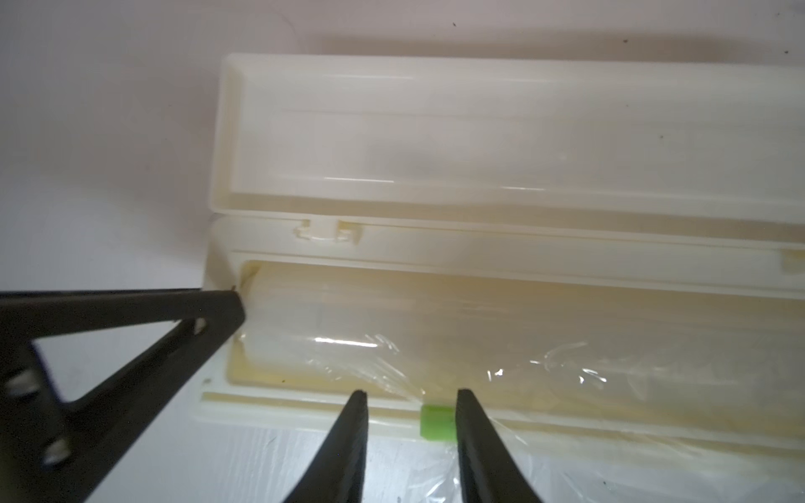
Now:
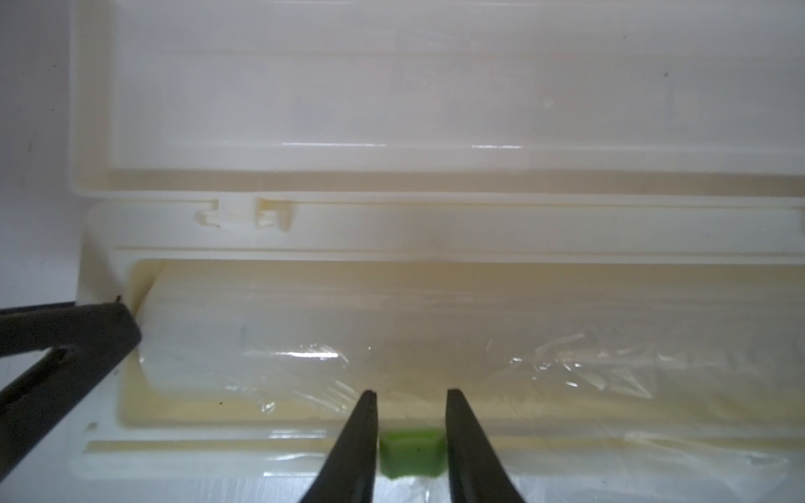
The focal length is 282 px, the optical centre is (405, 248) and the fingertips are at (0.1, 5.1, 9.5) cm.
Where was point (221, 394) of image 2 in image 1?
[300, 366]
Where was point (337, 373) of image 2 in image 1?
[388, 358]
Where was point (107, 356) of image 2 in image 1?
[226, 329]
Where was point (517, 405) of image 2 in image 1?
[530, 397]
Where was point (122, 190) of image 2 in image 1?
[240, 209]
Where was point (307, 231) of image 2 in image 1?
[371, 246]
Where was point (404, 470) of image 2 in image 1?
[439, 435]
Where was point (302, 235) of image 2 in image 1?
[367, 249]
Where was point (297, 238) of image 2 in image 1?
[363, 251]
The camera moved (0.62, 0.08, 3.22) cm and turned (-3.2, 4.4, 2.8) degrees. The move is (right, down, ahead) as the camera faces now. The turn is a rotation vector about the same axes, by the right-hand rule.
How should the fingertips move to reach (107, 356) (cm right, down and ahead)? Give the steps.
Same point in image 1: (226, 329)
Lens distortion: small
With the camera's turn undone = (226, 329) rotated by (3.2, -4.4, -2.8) degrees = (201, 325)
Shift in x = 201 - 107 = 94 px
Pixels from centre = 201 - 405 = -204 px
Depth = (focal length * move right - pixels from centre * move ahead) / shift = (282 * 0.62 - (-204) * 3.22) / 94 = (174.84 - (-656.88)) / 94 = 831.72 / 94 = 8.8 cm
Right of the camera ≈ -9.3 cm
Down from the camera ≈ 3.2 cm
Offset = (right, down, depth) - fingertips = (-9.3, 3.2, 8.8) - (0.1, 5.1, 9.5) = (-9.4, -1.9, -0.7) cm
Between the fingers? no
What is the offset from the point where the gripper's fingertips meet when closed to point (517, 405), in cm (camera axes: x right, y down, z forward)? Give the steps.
Same point in image 1: (530, 397)
Lens distortion: small
With the camera's turn undone = (530, 397) rotated by (3.2, -4.4, -2.8) degrees = (508, 368)
Shift in y = 368 - 405 = -37 px
Pixels from centre = 368 - 248 = 120 px
Depth = (focal length * move down - pixels from centre * move ahead) / shift = (282 * 0.08 - 120 * 3.22) / (-37) = (22.56 - 386.4) / (-37) = -363.84 / (-37) = 9.8 cm
Right of the camera ≈ 3.9 cm
Down from the camera ≈ 5.1 cm
Offset = (right, down, depth) - fingertips = (3.9, 5.1, 9.8) - (0.1, 5.1, 9.5) = (3.8, 0.0, 0.3) cm
Between the fingers? maybe
